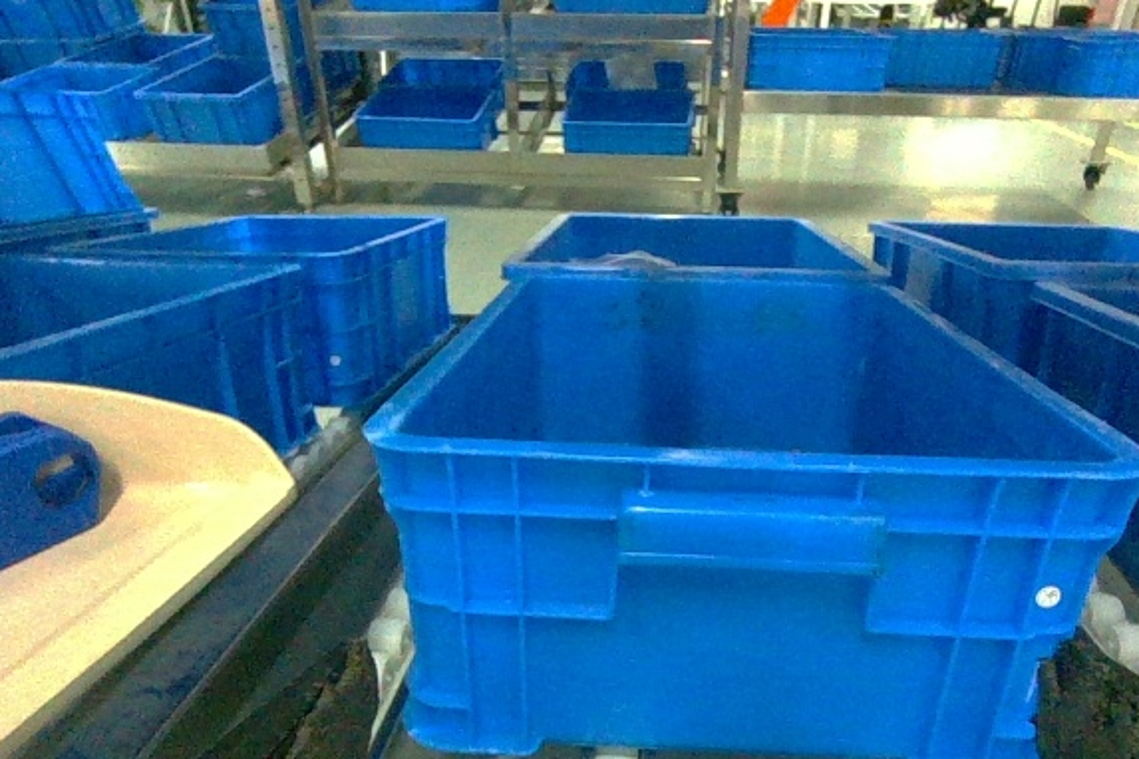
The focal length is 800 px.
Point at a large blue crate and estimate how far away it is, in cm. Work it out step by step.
Position in the image: (730, 513)
Edge pixels: (386, 502), (1115, 542)
Span in the image = √((1115 − 386)² + (542 − 502)²) = 730 px
Real span ≈ 29.8 cm
Distance = focal length × real span ÷ span in the image = 800 × 29.8 ÷ 730 = 32.7 cm
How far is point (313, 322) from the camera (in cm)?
80.2
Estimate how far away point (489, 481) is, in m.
0.320
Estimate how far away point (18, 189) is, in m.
0.967
